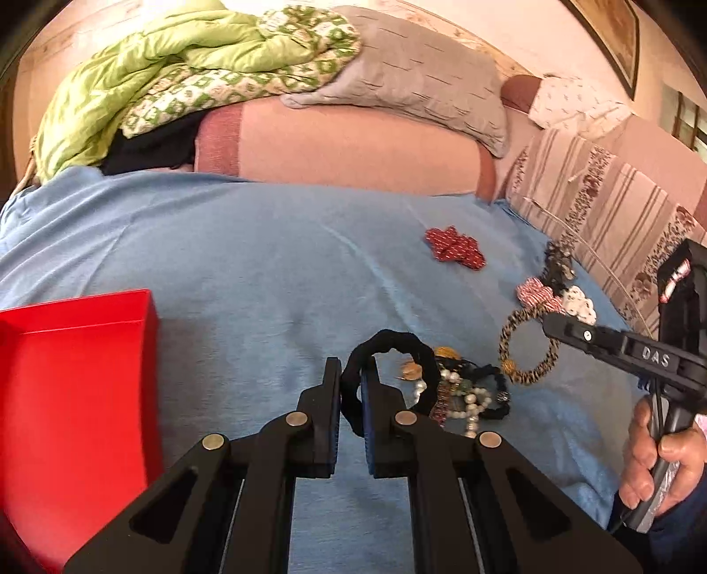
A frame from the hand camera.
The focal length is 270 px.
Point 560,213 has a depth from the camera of 547 millimetres.
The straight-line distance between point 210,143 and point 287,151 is 173 millimetres.
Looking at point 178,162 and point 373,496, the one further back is point 178,162.
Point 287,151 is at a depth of 500 millimetres.
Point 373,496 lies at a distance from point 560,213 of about 772 millimetres.
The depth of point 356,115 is 515 millimetres.
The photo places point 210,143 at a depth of 452 millimetres.
